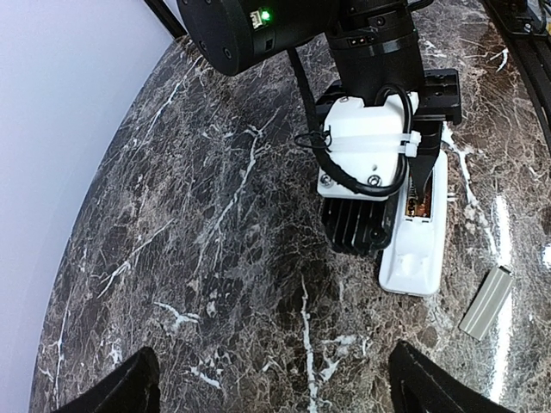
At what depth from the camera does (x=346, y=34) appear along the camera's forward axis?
5.59 inches

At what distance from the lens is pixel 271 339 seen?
0.241 meters

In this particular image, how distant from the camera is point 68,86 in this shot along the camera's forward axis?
47.5 cm

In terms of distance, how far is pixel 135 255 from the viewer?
36.2 centimetres

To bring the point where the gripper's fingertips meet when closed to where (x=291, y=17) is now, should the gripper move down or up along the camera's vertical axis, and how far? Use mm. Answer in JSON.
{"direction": "up", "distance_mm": 135}

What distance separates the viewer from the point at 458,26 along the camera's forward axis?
30.1 centimetres

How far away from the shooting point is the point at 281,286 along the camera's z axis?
0.854ft

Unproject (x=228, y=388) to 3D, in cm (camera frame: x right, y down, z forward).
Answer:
(-3.6, 16.5, 23.4)

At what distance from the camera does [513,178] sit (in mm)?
202

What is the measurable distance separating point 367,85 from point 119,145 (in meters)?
0.507

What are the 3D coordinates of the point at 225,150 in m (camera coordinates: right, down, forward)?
(-0.054, -0.074, 0.372)

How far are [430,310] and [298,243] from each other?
0.133 m

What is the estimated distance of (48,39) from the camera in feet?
1.362

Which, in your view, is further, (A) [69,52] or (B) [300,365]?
(A) [69,52]

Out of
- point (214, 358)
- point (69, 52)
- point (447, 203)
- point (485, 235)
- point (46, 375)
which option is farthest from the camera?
point (69, 52)

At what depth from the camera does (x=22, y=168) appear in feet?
1.333

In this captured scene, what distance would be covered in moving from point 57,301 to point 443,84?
0.594 meters

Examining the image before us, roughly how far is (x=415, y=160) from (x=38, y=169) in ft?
1.934

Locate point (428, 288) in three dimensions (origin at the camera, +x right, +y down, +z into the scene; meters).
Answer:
(0.117, 0.059, 0.189)

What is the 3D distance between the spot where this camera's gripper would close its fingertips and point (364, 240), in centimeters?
6.9

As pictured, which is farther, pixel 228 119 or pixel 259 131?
pixel 228 119

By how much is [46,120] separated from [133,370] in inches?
22.73

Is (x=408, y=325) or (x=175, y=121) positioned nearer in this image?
(x=408, y=325)

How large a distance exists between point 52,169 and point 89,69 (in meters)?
0.238

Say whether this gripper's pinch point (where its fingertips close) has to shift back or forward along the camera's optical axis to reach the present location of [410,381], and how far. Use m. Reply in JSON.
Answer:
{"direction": "back", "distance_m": 0.018}

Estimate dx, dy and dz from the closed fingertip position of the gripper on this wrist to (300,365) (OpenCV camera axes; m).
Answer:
(0.024, 0.076, 0.127)

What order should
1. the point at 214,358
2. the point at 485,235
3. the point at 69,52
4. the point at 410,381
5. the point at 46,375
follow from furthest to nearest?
the point at 69,52
the point at 46,375
the point at 214,358
the point at 485,235
the point at 410,381
